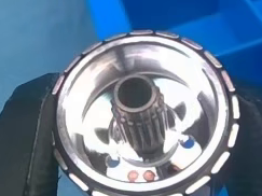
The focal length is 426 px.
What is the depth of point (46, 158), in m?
0.078
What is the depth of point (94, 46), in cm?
9.9
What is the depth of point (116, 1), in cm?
17.1
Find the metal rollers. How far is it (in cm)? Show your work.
Pixel: (145, 125)
Edge pixels: (55, 130), (238, 127)
Size in pixels = √((238 − 55)² + (130 − 127)²) = 183 px
Real size ≈ 3.6 cm
Depth = focal length × real size / size in pixels = 426 × 3.6 / 183 = 8.4 cm
